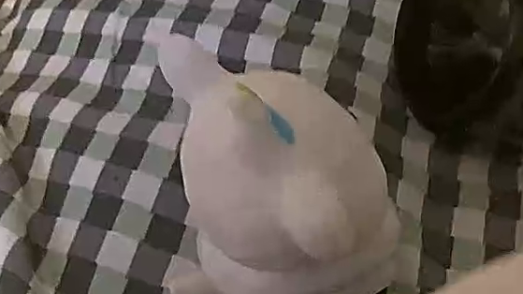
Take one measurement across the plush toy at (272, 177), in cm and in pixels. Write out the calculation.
True span ≈ 3.9 cm
Endpoints: (182, 181), (385, 174)
Apparent span = √((385 − 182)² + (181 − 174)²) = 203 px
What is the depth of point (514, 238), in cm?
15.8
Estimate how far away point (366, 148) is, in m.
0.110
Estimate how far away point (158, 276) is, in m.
0.140
